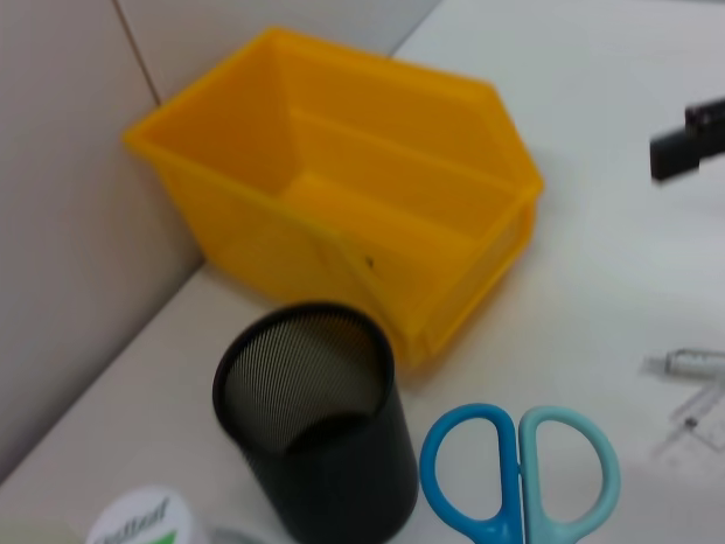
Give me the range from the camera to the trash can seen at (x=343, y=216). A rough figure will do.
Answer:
Roughly 54 cm.
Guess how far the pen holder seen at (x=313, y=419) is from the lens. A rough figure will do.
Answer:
About 41 cm.
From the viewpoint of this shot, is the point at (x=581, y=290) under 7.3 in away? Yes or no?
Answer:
No.
